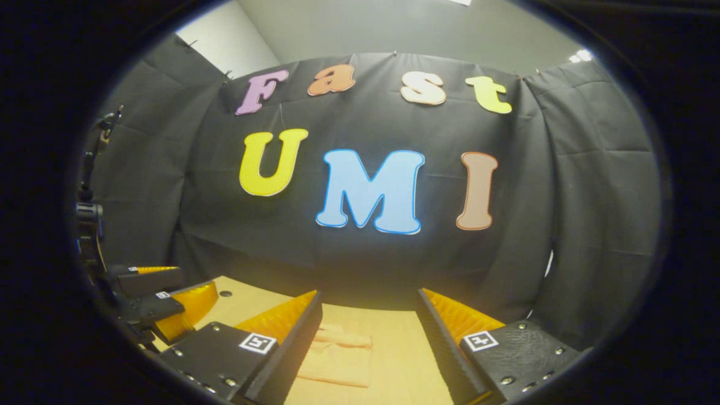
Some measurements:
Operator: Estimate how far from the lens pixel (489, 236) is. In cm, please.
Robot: 59.5
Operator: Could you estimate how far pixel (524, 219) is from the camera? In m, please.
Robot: 0.546
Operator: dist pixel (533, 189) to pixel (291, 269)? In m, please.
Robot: 1.025
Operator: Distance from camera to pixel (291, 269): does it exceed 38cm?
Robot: Yes
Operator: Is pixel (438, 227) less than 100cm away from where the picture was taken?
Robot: Yes
